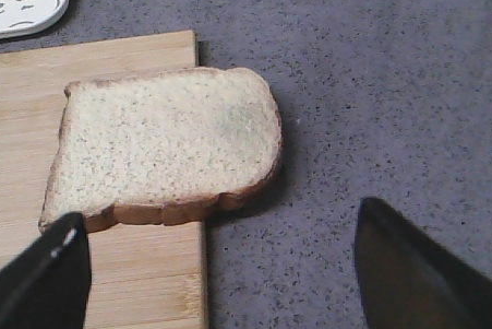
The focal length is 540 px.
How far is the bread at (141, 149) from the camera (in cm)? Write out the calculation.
Real span ≈ 13.6 cm
Edge pixels: (56, 156), (282, 138)
Span in the image = √((282 - 56)² + (156 - 138)²) = 227 px
Depth = focal length · real span / span in the image = 540 · 13.6 / 227 = 32.4 cm
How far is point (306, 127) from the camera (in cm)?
35.7
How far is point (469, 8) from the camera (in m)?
0.41
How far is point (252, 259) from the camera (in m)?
0.30
